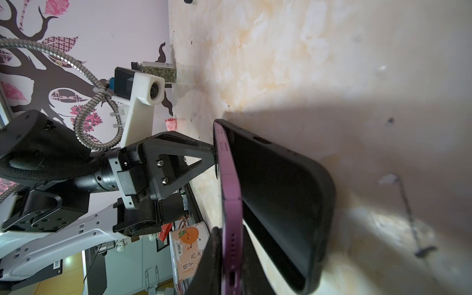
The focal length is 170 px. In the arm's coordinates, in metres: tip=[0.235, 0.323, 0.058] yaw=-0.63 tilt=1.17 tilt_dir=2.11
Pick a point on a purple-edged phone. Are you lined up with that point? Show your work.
Purple-edged phone: at (233, 244)
Where the gripper would land if lowered straight down: (287, 215)
Error right in the image ≈ 0.026 m (measured parallel to the ground, though from here the point appears left of the landing spot)
Error up in the image ≈ 0.014 m (measured parallel to the ground, though from here the point appears below the landing spot)
Image right, in the arm's axes = (cos(yaw), sin(yaw)) = (cos(-0.63), sin(-0.63)) = (0.808, -0.589)
Image up, in the arm's axes = (-sin(yaw), cos(yaw)) = (0.589, 0.808)
Move = error right × image right + error up × image up = 0.026 × (0.808, -0.589) + 0.014 × (0.589, 0.808) = (0.029, -0.004) m
New position = tip + move = (0.235, 0.323) + (0.029, -0.004) = (0.264, 0.319) m
Distance to move = √(0.029² + (-0.004)²) = 0.029 m
Lined up (within 0.02 m)? 0.029 ≥ 0.02, so no
